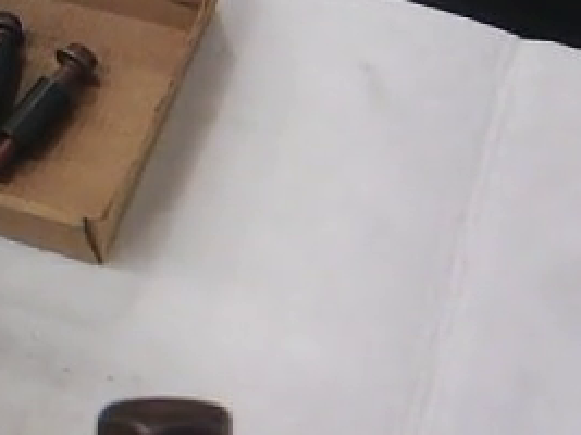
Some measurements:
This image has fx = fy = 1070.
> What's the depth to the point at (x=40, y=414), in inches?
16.4
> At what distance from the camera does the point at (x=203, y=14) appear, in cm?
47.1
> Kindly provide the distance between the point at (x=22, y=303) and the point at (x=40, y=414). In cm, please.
5.0
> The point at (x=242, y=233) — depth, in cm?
45.8
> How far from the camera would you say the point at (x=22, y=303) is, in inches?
17.4
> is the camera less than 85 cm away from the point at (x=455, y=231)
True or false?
True
